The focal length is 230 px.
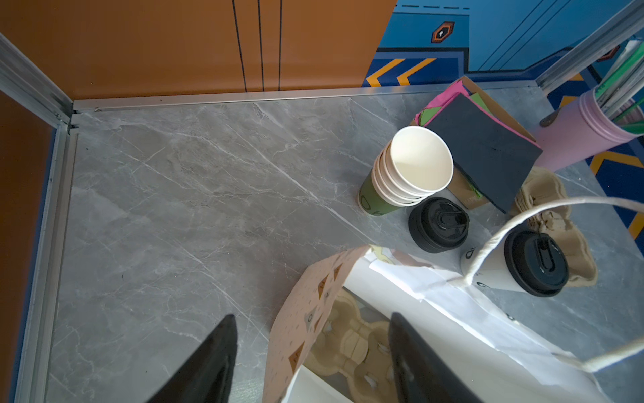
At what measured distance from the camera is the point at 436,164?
29.7cm

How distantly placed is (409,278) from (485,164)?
407 millimetres

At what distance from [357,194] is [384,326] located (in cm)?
21.3

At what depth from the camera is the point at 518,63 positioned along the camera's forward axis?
1.995ft

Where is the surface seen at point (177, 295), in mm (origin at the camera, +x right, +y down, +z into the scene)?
(-202, 137, 337)

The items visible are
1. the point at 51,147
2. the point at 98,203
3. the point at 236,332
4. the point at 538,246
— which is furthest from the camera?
the point at 51,147

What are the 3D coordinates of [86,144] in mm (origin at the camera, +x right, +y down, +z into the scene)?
(-387, -84, 385)

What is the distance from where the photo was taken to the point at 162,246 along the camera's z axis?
354 millimetres

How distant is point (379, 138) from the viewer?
490 millimetres

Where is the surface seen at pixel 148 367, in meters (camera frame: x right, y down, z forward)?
(-0.222, 0.214, 0.304)

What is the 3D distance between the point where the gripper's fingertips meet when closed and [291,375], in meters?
0.057

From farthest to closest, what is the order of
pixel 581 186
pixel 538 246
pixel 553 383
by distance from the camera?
1. pixel 581 186
2. pixel 538 246
3. pixel 553 383

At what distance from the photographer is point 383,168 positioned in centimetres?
30.3

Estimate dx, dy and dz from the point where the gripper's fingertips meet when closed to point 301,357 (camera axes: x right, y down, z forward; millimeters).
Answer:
(-6, 35, 35)

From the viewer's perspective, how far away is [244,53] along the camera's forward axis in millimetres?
420

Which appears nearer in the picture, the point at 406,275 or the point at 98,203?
the point at 406,275

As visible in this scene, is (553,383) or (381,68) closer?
(553,383)

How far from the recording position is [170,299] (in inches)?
13.13

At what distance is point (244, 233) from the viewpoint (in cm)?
38.0

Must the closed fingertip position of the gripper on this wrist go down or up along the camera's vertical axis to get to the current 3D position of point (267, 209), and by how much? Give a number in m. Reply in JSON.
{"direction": "up", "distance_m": 0.031}

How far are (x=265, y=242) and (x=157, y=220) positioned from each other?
0.578 ft

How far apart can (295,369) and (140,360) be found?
1.013ft

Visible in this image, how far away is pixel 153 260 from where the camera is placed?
1.135 feet

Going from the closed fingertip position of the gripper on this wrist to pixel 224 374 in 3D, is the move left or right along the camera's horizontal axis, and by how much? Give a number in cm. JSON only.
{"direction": "left", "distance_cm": 3.1}

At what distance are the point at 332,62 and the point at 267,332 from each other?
0.488 meters

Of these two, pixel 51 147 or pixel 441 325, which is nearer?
pixel 441 325

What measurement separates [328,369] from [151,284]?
287mm
